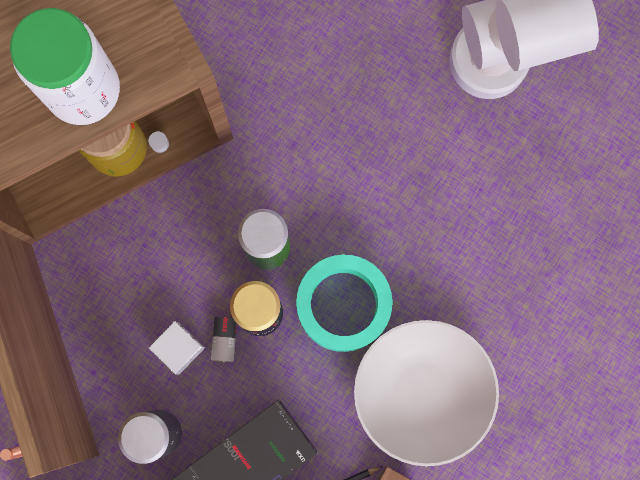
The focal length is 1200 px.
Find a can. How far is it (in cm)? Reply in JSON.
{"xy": [149, 436], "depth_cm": 124.8}
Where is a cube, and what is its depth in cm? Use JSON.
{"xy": [176, 347], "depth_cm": 135.1}
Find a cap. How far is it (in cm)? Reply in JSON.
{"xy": [158, 142], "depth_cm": 138.6}
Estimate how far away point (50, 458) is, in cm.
113.3
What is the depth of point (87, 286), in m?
1.401
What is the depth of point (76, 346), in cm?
139.2
